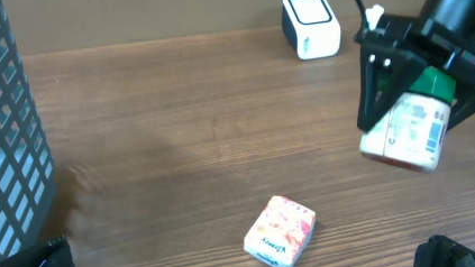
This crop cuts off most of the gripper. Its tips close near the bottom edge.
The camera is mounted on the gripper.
<question>The pink-and-white box at column 277, row 237 closer than 20 centimeters to the fingertips?</question>
<answer>Nope.</answer>
